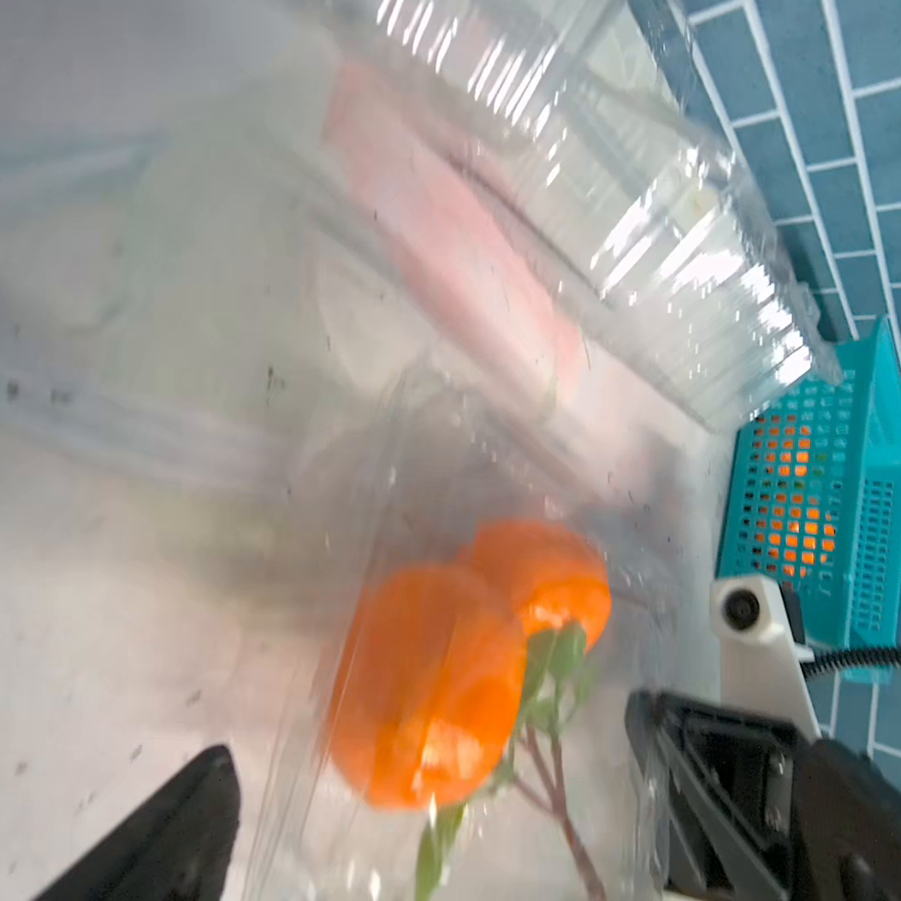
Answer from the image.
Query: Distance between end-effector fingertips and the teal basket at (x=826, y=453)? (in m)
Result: 0.42
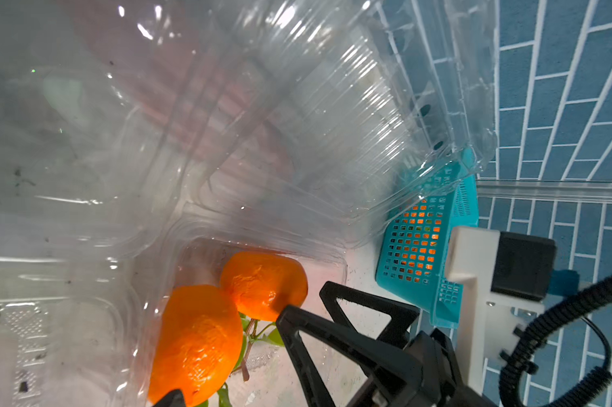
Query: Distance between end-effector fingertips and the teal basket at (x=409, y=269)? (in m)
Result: 0.35
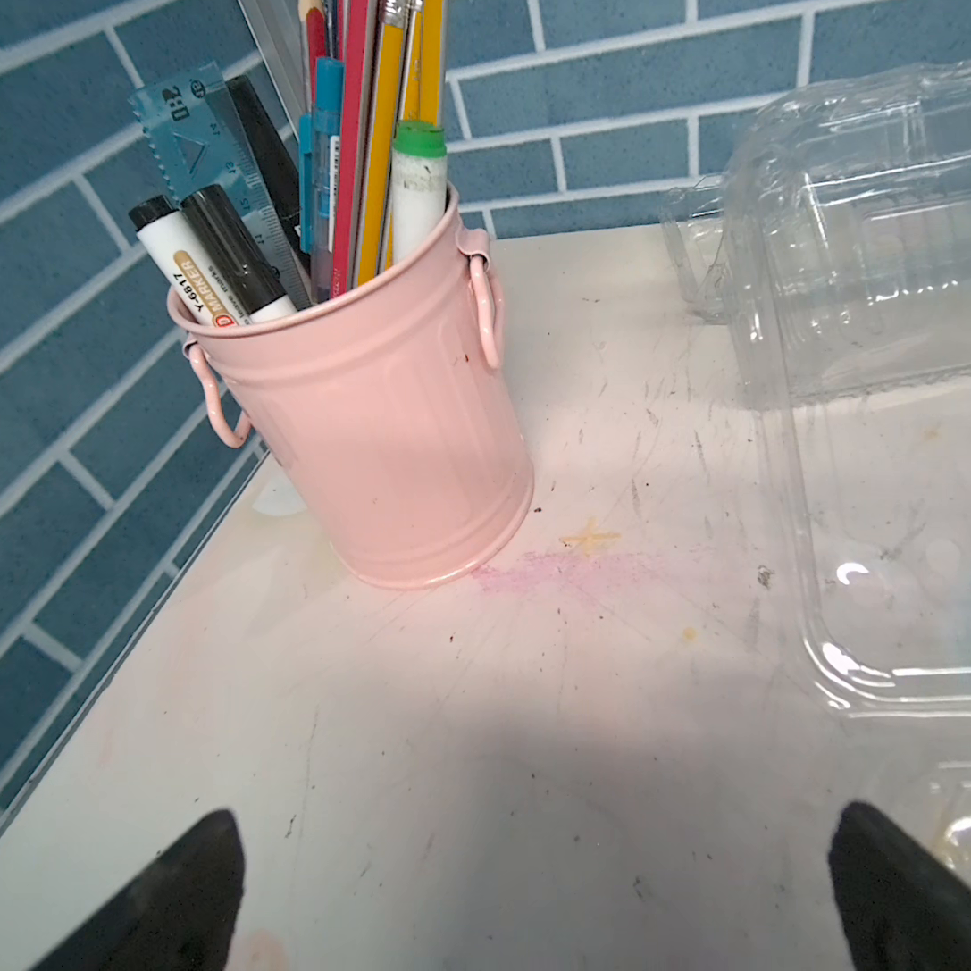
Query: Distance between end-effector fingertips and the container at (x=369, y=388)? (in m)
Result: 0.12
